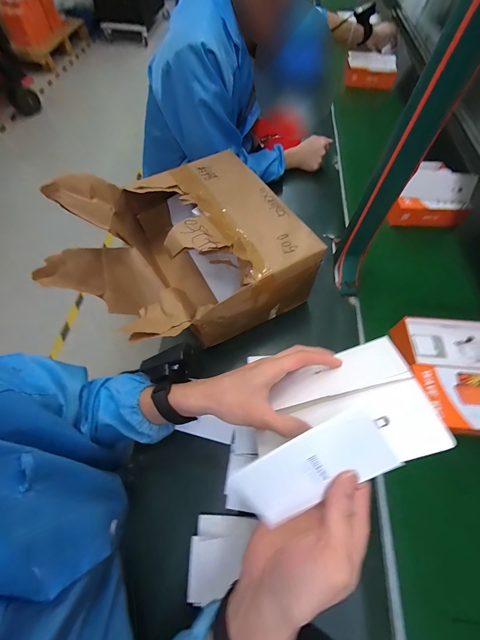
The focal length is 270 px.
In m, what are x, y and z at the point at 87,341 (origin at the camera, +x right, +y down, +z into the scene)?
(-0.770, 0.111, 1.353)

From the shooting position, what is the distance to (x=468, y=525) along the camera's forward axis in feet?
1.421

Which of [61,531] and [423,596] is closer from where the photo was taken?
[61,531]

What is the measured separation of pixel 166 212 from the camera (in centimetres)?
60.9

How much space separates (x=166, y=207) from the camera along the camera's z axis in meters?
0.600

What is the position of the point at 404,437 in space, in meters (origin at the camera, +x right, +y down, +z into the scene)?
(0.139, 0.099, 0.226)

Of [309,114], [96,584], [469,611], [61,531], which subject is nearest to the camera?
[61,531]

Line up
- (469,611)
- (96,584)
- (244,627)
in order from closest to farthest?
(244,627) → (96,584) → (469,611)

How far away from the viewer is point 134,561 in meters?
0.393

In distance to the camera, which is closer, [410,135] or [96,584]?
[96,584]

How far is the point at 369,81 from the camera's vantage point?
1043mm

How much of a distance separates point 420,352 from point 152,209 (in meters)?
0.616

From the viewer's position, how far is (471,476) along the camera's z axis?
1.529ft

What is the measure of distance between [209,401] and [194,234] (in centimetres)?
25.4

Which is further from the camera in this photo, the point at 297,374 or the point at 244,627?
the point at 297,374

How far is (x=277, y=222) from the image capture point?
46.4 centimetres

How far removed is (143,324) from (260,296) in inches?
7.30

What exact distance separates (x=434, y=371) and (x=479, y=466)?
0.194 m

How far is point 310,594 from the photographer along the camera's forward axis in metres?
0.182

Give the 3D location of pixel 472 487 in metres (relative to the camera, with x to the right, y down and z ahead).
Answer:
(0.398, 0.287, 0.459)

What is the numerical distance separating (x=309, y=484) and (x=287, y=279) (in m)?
0.301

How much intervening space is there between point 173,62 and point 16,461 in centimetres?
67.9

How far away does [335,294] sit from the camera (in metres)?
0.580
